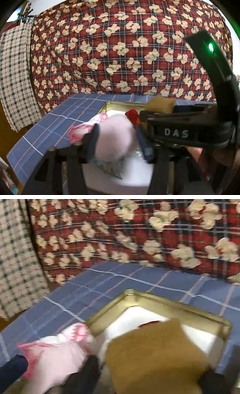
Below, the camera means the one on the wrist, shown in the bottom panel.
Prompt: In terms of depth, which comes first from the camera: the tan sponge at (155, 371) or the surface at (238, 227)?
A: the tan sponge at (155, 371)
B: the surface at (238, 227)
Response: A: the tan sponge at (155, 371)

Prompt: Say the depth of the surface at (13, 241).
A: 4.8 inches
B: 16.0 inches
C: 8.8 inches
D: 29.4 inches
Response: D: 29.4 inches

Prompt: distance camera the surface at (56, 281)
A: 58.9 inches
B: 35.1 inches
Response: B: 35.1 inches

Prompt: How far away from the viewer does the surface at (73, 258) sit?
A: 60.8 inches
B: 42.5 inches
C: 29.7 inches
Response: C: 29.7 inches

